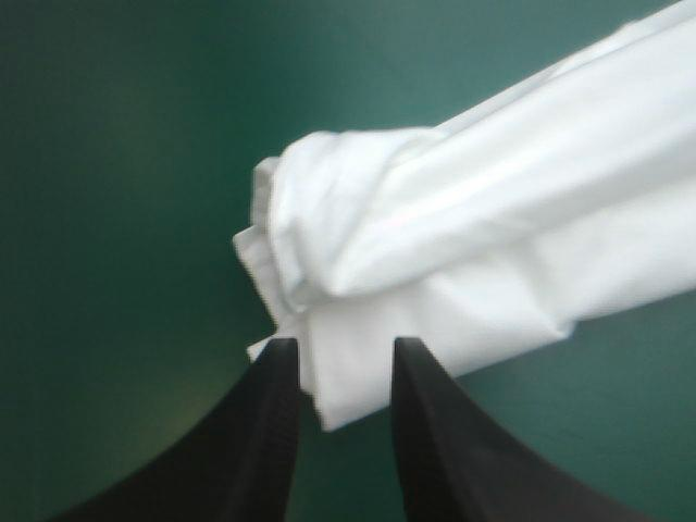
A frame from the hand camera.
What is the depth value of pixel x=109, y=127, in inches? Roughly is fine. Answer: Estimated at 12 in.
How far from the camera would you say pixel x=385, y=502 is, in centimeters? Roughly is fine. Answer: Its depth is about 26 cm.
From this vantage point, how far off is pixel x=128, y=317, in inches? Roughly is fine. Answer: It's 11 in away.
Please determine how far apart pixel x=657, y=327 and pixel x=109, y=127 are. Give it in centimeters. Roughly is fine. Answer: Somewhere around 30 cm.
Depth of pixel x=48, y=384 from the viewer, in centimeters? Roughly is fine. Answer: Looks like 29 cm.
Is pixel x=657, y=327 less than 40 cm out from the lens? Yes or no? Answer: yes
